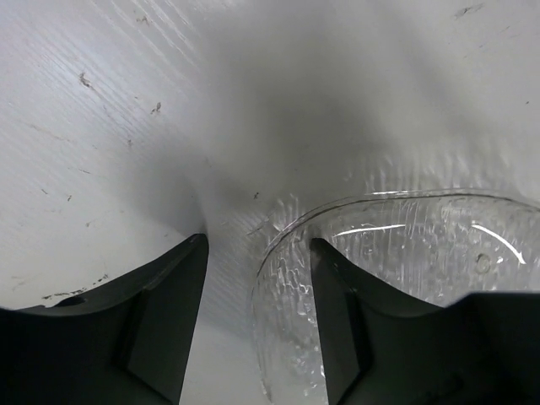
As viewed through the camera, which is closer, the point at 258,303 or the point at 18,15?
the point at 18,15

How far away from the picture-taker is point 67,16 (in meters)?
0.107

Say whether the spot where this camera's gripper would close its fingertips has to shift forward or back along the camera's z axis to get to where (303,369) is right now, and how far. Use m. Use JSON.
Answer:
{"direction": "forward", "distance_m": 0.047}

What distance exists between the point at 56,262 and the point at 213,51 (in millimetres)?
122

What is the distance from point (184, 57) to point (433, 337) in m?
0.111

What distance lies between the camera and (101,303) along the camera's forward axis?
72 mm

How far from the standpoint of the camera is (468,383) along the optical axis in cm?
3.7

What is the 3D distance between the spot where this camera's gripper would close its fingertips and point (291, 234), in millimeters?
16

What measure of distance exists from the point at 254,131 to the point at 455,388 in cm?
10.5

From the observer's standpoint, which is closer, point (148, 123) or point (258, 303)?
point (148, 123)

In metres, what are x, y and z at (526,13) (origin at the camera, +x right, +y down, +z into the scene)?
(0.085, -0.063, 0.109)

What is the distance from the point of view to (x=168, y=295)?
10.0 cm

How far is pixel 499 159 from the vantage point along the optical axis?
5.27 inches

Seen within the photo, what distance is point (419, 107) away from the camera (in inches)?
4.85

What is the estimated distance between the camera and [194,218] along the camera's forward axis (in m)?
0.145

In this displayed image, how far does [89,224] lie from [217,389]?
0.131 metres

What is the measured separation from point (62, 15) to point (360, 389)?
14.0 centimetres

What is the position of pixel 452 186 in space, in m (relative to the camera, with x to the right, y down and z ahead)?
(0.077, -0.008, 0.139)

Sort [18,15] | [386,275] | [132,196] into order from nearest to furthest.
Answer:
[18,15]
[132,196]
[386,275]

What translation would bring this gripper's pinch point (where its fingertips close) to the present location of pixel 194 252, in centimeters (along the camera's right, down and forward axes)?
(-2.4, 0.2, -1.8)

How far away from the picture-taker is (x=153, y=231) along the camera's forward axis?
0.148 m

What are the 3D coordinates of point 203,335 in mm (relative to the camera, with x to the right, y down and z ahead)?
(-36, 71, 181)

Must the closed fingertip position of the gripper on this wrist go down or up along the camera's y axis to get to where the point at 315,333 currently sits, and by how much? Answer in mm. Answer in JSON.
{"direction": "down", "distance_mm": 54}

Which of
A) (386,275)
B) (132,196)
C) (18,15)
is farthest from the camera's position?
(386,275)

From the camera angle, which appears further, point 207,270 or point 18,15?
point 207,270

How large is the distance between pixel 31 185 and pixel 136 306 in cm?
9.6

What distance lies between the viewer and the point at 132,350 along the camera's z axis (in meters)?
0.075
